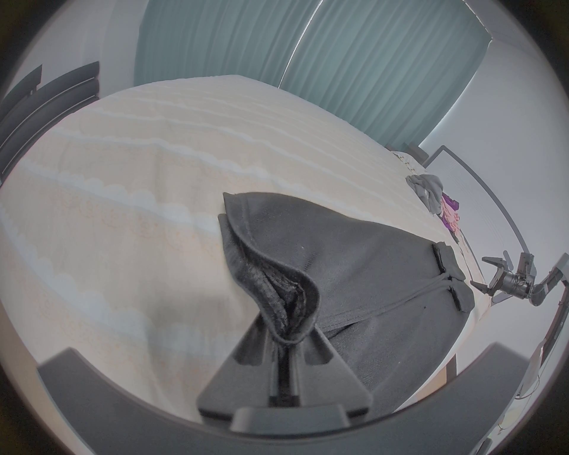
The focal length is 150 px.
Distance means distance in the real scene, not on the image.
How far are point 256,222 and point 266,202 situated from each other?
23 millimetres

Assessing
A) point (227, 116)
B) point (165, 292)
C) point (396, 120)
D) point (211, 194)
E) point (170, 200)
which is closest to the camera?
point (165, 292)

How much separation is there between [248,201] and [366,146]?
0.751 m

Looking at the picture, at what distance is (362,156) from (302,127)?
21.7 cm

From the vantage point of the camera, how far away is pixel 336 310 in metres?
0.102

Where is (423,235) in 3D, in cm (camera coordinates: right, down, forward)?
(34.3, 2.0, 29.7)

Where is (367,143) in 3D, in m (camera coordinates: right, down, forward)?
(0.448, -0.452, 0.705)

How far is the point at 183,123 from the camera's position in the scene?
0.171m

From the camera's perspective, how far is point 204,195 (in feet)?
0.391

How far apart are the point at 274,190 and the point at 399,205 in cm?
33.1

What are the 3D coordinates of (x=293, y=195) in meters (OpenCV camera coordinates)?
(0.010, -0.035, 0.166)

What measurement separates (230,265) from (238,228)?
2.7cm

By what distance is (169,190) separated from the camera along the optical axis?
0.106 metres

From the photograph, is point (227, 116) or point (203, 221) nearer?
point (203, 221)

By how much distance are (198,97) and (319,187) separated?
1.135 feet

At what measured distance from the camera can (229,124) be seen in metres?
0.212

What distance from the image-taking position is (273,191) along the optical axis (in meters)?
0.157

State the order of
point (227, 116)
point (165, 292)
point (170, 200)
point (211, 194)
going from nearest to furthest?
point (165, 292) < point (170, 200) < point (211, 194) < point (227, 116)

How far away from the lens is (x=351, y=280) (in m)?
0.122

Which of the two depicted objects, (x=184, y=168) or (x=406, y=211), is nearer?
(x=184, y=168)

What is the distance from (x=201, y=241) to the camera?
9.7cm

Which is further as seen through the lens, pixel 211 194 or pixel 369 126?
pixel 369 126

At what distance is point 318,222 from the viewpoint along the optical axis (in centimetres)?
14.3
